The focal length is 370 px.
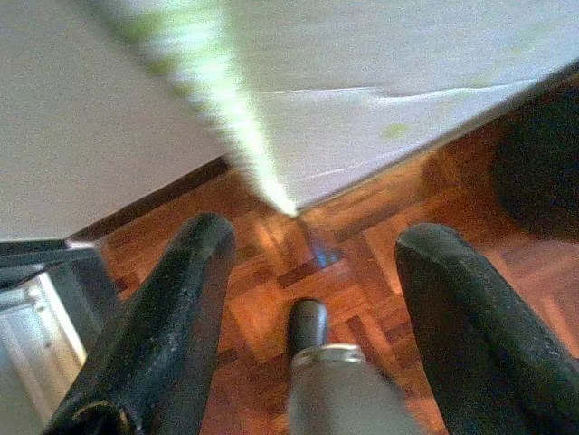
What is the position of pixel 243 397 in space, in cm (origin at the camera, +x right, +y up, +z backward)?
(-9.8, -34.4, -69.1)

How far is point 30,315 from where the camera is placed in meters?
0.699

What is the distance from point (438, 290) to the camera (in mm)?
77

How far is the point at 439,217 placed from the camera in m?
0.679

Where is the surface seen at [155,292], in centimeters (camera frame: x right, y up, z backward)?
(-2.5, -1.4, -6.5)

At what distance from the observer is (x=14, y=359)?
0.680 m

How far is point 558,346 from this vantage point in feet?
0.187

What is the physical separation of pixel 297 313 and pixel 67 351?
45.1 cm

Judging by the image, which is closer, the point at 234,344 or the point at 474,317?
the point at 474,317

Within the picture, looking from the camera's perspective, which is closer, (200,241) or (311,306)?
(200,241)

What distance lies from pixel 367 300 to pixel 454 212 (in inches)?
8.96

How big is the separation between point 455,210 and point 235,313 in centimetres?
45.2

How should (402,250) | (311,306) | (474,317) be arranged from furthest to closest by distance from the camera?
(311,306) > (402,250) > (474,317)

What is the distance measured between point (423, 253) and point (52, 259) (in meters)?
0.708

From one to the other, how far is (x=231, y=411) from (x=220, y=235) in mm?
714

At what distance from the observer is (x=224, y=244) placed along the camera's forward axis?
0.300 ft

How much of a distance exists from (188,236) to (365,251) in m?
0.624

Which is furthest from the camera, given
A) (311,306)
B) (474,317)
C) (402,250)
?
(311,306)

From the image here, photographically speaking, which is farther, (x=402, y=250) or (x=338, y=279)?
(x=338, y=279)

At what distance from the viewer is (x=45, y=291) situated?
69.1 cm

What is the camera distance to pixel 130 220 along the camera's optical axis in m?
0.700

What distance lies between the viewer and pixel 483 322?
0.203 ft

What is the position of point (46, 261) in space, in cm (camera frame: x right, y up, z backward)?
(-42.3, -7.9, -61.8)
